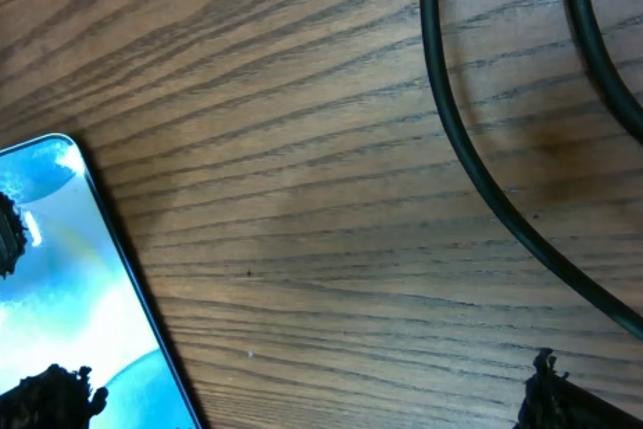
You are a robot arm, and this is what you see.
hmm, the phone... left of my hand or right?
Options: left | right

left

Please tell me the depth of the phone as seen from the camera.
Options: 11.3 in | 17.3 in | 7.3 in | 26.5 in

7.3 in

